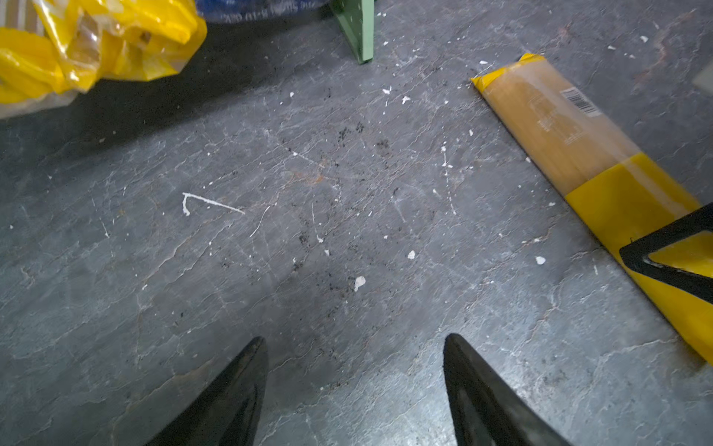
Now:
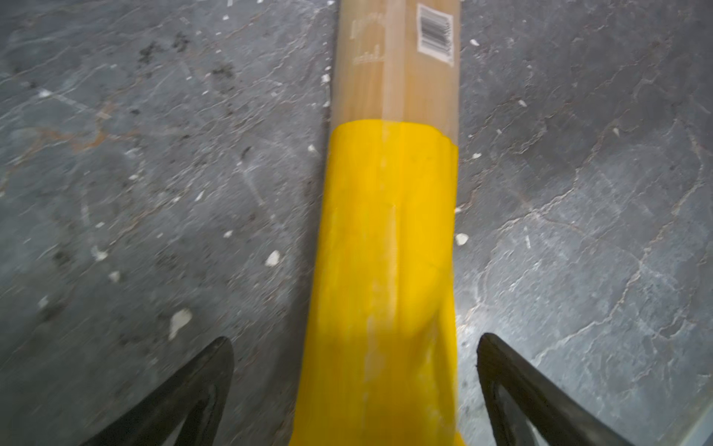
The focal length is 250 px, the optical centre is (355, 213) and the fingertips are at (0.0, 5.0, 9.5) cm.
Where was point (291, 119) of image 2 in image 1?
[422, 172]
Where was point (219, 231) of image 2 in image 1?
[380, 235]
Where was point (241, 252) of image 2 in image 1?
[393, 249]
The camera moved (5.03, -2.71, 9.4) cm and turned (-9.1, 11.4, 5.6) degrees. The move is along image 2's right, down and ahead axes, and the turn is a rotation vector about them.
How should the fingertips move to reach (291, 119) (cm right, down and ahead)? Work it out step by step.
In image 1: (422, 172)
Lens distortion: small
Corrected for the turn = (422, 172) rotated by (9.1, -11.4, -5.6) degrees = (366, 128)
Parallax in x = 366 − 291 = 75 px
Pixels from centre = 366 − 355 = 11 px
Depth = (focal length × move right − pixels from centre × move ahead) / parallax = (250 × 5.03 − 11 × 9.4) / 75 = (1257.5 − 103.4) / 75 = 1154.1 / 75 = 15.4 cm
Right of the camera ≈ -4.0 cm
Down from the camera ≈ -5.5 cm
Offset = (right, down, depth) − fingertips = (-4.0, -5.5, 15.4) − (0.0, 5.0, 9.5) = (-4.0, -10.5, 5.9) cm
Between the fingers? no
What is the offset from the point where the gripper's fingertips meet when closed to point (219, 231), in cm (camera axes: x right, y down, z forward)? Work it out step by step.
In image 1: (380, 235)
Lens distortion: small
Corrected for the turn = (380, 235) rotated by (9.1, -11.4, -5.6) degrees = (330, 195)
Parallax in x = 330 − 219 = 111 px
Pixels from centre = 330 − 355 = -25 px
Depth = (focal length × move right − pixels from centre × move ahead) / parallax = (250 × 5.03 − (-25) × 9.4) / 111 = (1257.5 − (-235)) / 111 = 1492.5 / 111 = 13.4 cm
Right of the camera = (x − centre x) × depth / focal length = (219 − 355) × 13.4 / 250 = -7.3 cm
Down from the camera = (y − centre y) × depth / focal length = (231 − 213) × 13.4 / 250 = 1.0 cm
Offset = (right, down, depth) − fingertips = (-7.3, 1.0, 13.4) − (0.0, 5.0, 9.5) = (-7.3, -4.0, 3.9) cm
Between the fingers? no
